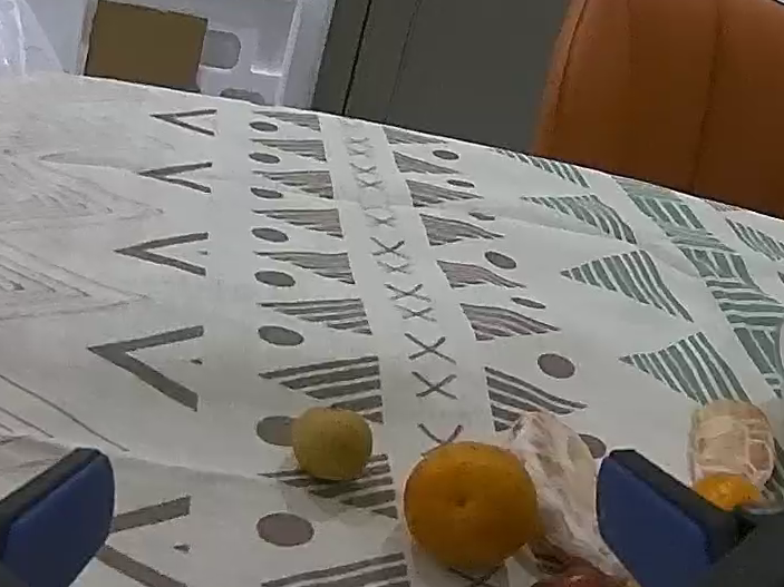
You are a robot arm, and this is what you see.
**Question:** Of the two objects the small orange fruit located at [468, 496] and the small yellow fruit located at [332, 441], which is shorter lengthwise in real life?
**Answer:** the small yellow fruit

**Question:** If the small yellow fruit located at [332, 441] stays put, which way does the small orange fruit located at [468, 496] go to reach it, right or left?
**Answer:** left

